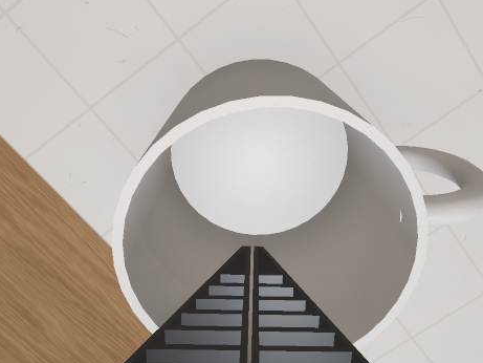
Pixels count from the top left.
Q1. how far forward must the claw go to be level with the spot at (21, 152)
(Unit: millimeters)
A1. 56 millimeters

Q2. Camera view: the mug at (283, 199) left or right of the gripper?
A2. Right

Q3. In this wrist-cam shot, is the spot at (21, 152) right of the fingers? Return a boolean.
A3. False

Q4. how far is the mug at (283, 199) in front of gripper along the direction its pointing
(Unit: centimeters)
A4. 5.7 centimeters

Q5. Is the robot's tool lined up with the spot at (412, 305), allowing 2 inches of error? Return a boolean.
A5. False

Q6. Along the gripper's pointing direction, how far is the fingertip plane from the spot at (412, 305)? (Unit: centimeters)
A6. 6.3 centimeters

